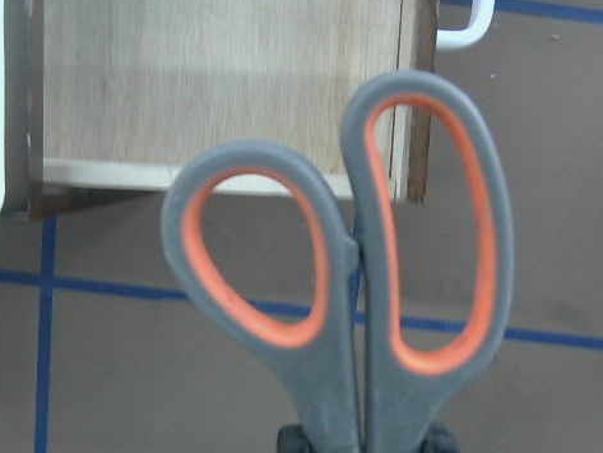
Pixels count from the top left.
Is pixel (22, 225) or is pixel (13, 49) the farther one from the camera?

Pixel (22, 225)

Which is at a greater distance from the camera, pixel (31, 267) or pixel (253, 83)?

Pixel (31, 267)

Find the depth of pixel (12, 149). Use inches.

9.6 inches

